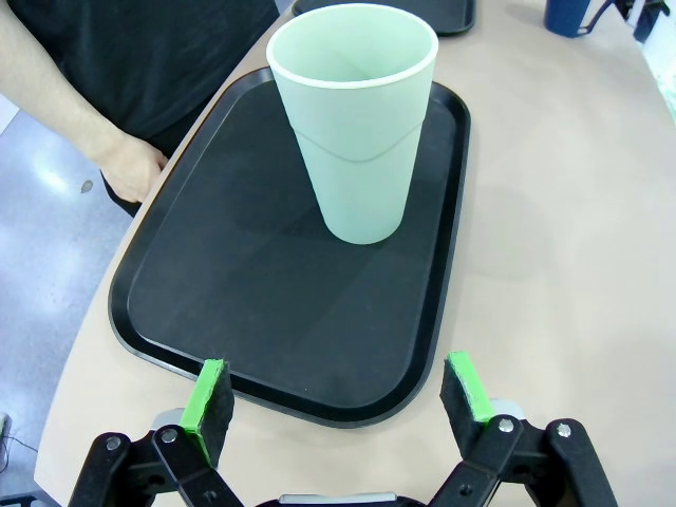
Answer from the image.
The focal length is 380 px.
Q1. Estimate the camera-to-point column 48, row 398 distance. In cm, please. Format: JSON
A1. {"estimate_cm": 112.5}

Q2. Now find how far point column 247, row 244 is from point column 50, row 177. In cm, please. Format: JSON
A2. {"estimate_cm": 208.6}

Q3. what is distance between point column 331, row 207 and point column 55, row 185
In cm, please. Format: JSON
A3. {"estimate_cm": 206.6}

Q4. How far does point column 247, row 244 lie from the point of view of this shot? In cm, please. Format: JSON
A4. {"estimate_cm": 30.8}

